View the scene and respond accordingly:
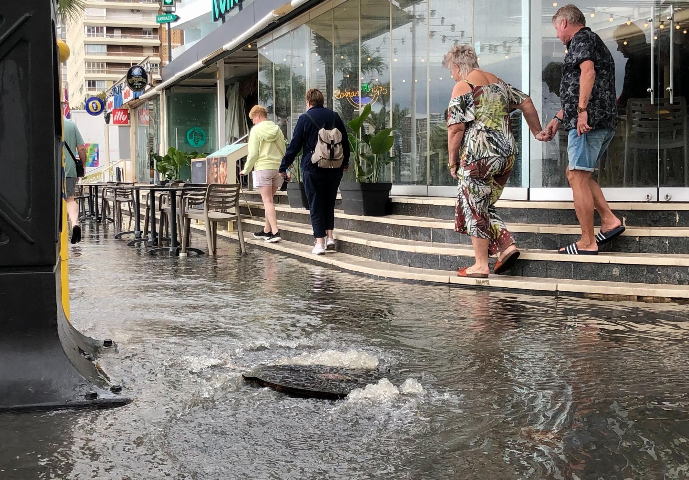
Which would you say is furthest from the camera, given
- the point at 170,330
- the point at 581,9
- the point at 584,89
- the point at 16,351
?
the point at 581,9

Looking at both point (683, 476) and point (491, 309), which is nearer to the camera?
point (683, 476)

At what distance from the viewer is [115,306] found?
6.41m

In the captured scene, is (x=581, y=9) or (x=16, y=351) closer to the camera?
(x=16, y=351)

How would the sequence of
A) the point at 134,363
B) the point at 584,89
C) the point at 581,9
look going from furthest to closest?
the point at 581,9
the point at 584,89
the point at 134,363

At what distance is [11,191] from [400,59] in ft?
29.2

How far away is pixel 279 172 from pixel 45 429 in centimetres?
759

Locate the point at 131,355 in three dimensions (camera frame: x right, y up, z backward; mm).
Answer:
(-1284, -698, -4574)

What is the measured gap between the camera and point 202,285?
769cm

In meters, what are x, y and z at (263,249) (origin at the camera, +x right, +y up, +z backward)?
(-1.25, -0.15, -11.69)

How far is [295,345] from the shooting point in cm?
484

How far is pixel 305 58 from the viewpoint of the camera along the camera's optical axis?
594 inches

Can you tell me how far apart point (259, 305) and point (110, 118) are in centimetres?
3552

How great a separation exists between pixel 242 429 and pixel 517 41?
7.38 meters

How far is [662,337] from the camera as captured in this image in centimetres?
496

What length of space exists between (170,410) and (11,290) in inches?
36.9

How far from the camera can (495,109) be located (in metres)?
6.93

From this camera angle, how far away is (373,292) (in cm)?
712

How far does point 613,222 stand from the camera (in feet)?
23.2

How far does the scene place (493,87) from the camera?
6934 millimetres

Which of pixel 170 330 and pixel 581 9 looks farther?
pixel 581 9

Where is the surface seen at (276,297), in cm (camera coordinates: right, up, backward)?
(-62, -52, -689)

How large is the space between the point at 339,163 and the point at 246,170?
2513mm
